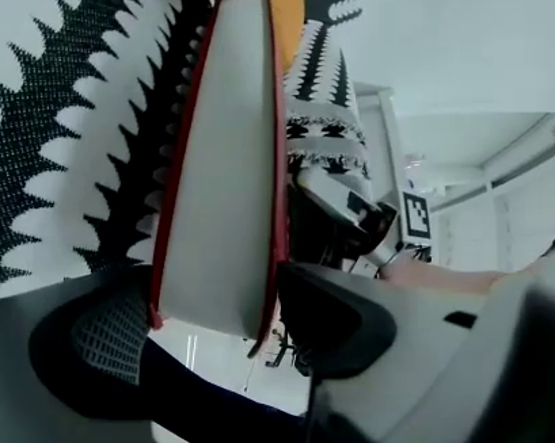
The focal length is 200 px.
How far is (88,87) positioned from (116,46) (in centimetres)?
3.0

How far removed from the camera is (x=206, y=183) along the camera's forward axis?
0.091 m

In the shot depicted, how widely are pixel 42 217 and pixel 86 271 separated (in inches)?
1.54

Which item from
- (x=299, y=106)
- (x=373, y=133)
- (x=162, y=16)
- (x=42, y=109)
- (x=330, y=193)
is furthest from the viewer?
(x=373, y=133)

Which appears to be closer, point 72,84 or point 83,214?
point 72,84

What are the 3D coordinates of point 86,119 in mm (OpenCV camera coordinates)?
(-85, -43, 58)

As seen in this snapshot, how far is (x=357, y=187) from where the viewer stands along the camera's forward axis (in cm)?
32.4

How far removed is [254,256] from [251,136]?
57 millimetres

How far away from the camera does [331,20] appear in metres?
0.356

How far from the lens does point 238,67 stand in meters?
0.094

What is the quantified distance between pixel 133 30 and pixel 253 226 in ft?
0.425

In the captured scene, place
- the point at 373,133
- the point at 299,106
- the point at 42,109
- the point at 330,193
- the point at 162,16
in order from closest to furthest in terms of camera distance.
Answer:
the point at 42,109 < the point at 162,16 < the point at 330,193 < the point at 299,106 < the point at 373,133

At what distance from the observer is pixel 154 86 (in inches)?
3.56

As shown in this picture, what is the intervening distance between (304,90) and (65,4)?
1.212 ft

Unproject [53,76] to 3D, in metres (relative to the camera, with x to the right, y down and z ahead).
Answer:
(-0.088, -0.055, 0.036)

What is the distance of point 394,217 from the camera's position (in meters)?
0.215

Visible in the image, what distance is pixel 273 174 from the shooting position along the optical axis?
95mm

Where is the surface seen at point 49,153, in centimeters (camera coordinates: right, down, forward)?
(-9.1, -2.3, 4.7)

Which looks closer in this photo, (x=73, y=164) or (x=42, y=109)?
(x=42, y=109)

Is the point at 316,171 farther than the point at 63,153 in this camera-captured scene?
Yes

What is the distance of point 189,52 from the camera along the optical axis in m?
0.112

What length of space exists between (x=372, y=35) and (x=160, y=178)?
2.485 ft

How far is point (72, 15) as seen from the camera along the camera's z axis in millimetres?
29
